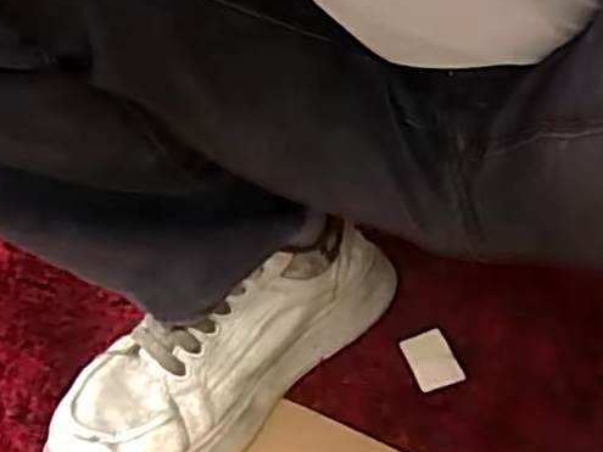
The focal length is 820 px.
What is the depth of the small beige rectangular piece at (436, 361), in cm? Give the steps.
Edges: (418, 333), (445, 388)
Physical size ≈ 4.1 cm
Apparent size = sqrt((445 - 418)^2 + (388 - 333)^2) = 61 px
Depth = focal length * physical size / apparent size = 820 * 4.1 / 61 = 55.1 cm
